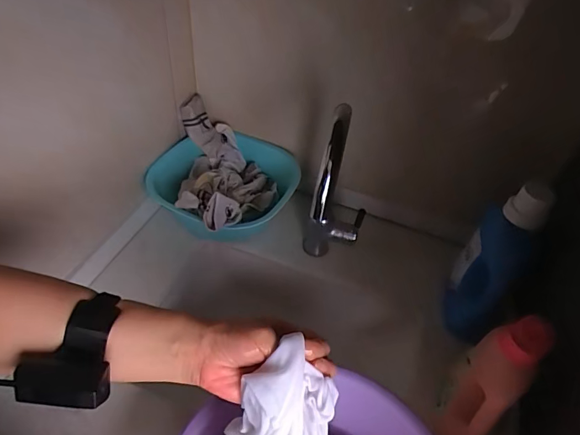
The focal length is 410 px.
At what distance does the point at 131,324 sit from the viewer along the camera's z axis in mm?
369

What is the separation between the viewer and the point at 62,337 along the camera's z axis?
356 mm

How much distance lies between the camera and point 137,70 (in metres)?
0.655

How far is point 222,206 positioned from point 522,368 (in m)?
0.474

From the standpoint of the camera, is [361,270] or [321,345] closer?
[321,345]

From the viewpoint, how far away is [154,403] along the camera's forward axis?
0.577 metres

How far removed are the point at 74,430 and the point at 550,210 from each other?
0.722m

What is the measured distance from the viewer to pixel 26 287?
0.356 m

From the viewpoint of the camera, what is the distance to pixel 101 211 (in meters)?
0.707

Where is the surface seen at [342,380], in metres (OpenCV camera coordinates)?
(0.069, 0.212, 0.533)

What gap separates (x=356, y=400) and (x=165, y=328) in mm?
292

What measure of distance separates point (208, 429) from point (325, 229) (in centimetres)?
40.2

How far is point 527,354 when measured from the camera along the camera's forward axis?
18.21 inches

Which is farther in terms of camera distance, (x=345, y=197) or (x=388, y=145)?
(x=388, y=145)

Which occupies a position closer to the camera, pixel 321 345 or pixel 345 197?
pixel 321 345

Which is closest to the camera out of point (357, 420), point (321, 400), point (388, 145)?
point (321, 400)

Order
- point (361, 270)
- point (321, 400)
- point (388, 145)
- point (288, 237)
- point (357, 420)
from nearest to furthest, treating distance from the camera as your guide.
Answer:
1. point (321, 400)
2. point (357, 420)
3. point (361, 270)
4. point (288, 237)
5. point (388, 145)

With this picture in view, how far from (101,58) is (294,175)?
40.0 centimetres

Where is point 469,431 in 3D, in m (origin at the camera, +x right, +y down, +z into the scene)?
(0.226, 0.269, 0.515)

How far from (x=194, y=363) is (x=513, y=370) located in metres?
0.363

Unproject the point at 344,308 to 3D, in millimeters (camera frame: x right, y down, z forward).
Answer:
(109, 183, 822)

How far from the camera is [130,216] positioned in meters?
0.776

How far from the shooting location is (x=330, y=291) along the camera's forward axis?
0.807m
